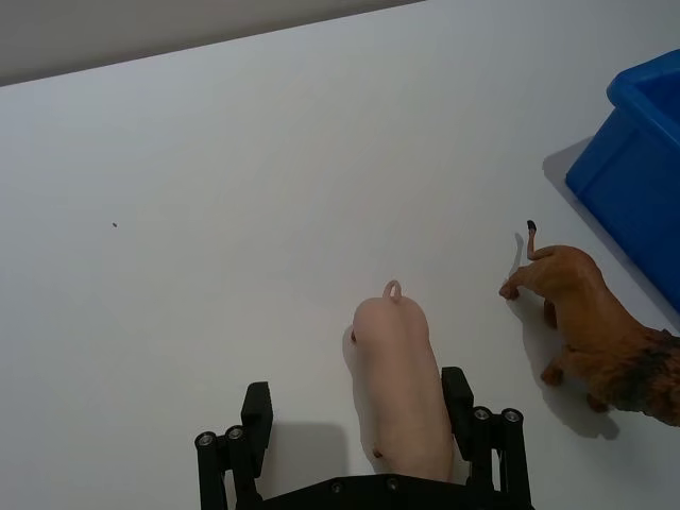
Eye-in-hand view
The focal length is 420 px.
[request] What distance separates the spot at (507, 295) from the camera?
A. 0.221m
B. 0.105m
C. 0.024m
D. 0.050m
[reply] A
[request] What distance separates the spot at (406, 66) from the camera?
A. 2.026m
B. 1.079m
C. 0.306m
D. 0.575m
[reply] C
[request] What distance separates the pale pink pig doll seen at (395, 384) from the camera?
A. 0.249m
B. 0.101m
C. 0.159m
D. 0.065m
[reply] C
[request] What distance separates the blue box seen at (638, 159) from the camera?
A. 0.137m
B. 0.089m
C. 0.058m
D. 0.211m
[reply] D
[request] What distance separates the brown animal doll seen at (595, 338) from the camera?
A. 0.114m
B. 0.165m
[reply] B
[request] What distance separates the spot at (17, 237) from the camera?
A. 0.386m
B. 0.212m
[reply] B
